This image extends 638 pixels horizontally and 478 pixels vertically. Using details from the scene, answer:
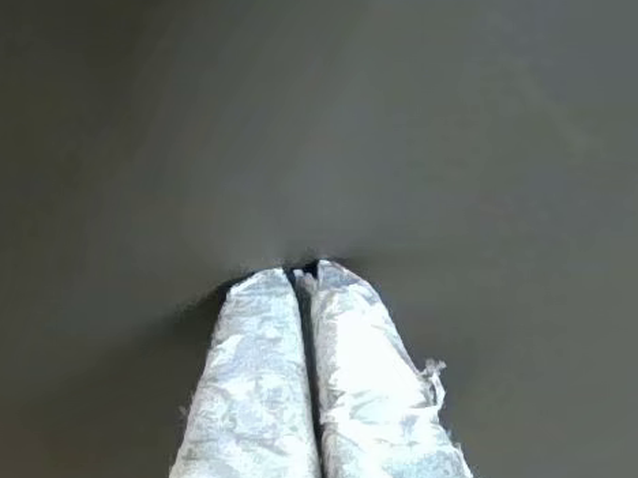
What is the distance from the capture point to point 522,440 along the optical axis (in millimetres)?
210

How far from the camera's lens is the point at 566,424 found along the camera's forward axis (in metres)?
0.214

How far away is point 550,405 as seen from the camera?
0.204 meters

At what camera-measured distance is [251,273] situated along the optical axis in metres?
0.144

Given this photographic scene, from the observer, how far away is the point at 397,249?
150 millimetres
